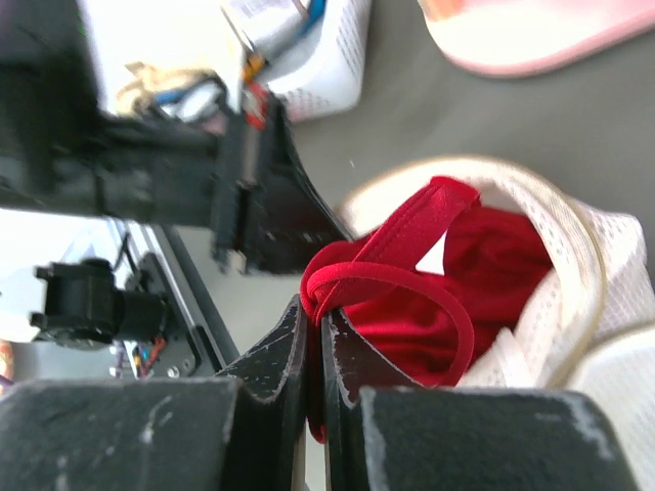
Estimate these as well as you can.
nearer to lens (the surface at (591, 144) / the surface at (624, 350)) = surface at (624, 350)
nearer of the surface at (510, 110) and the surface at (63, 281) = surface at (510, 110)
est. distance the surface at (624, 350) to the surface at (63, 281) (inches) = 18.1
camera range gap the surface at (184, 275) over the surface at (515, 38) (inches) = 8.7
